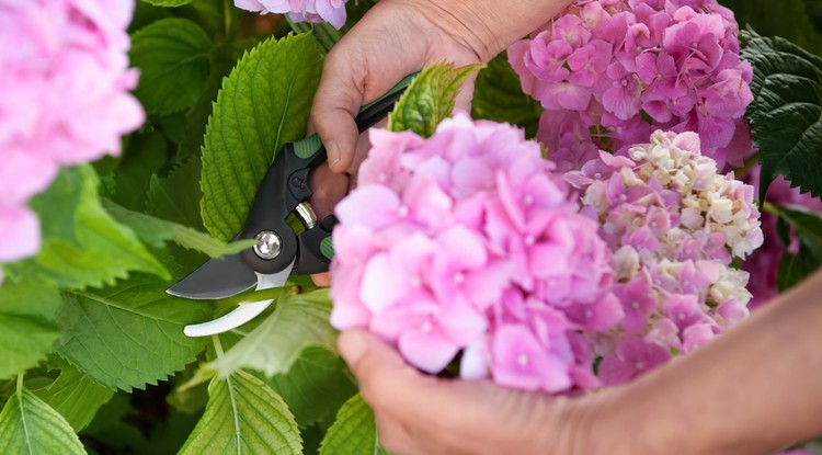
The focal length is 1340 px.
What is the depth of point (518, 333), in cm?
49.7
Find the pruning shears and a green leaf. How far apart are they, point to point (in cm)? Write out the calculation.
Pruning shears: at (277, 230), depth: about 62.8 cm
Green leaf: at (255, 127), depth: about 66.1 cm
Offset in the image plane: about 5.3 cm
Depth offset = 66.1 - 62.8 = 3.3 cm
Total distance = sqrt(offset in the image plane^2 + depth offset^2) = sqrt(5.3^2 + 3.3^2) = 6.2 cm
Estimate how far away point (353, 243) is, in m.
0.500
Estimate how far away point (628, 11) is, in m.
0.704
